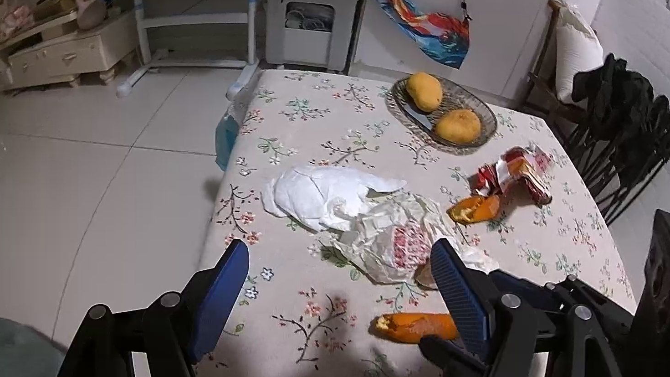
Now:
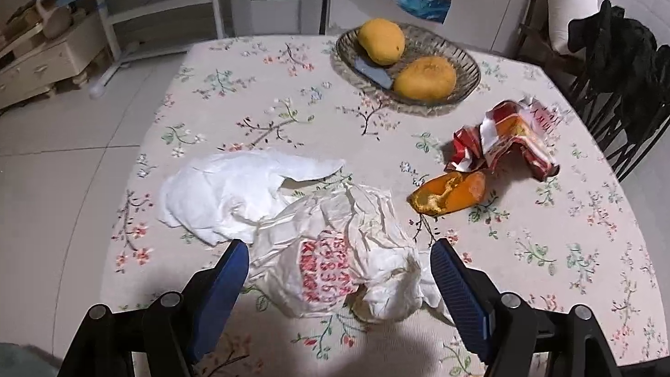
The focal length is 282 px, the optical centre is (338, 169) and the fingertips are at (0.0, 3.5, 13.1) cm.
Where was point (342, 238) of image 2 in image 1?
[420, 226]
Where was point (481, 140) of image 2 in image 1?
[496, 174]
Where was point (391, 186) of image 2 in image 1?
[438, 201]
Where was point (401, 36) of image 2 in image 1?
[440, 89]
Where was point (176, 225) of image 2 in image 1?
[282, 216]
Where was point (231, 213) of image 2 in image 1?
[333, 209]
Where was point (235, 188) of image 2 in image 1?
[336, 191]
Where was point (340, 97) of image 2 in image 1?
[396, 134]
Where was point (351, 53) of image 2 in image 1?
[400, 99]
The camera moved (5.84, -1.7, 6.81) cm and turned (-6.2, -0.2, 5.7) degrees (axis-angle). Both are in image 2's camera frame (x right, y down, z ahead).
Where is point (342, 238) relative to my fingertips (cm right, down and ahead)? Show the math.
In image 1: (420, 226)
Lens distortion: too large to triangulate
Estimated depth ≈ 11.9 cm
Right of the camera = (x − centre x) × depth / focal length = (342 − 338) × 11.9 / 282 = 0.2 cm
Down from the camera = (y − centre y) × depth / focal length = (238 − 169) × 11.9 / 282 = 2.9 cm
From the fingertips = (right, down, depth) − fingertips = (0.2, 2.9, 11.9) − (0.0, 3.5, 13.1) = (0.2, -0.6, -1.2) cm
Between the fingers? yes
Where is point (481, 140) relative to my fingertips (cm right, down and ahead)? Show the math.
In image 1: (496, 174)
Lens distortion: too large to triangulate
Estimated depth ≈ 19.6 cm
Right of the camera ≈ 11.0 cm
Down from the camera ≈ -2.2 cm
From the fingertips = (right, down, depth) − fingertips = (11.0, -2.2, 19.6) − (0.0, 3.5, 13.1) = (11.0, -5.7, 6.5) cm
Between the fingers? no
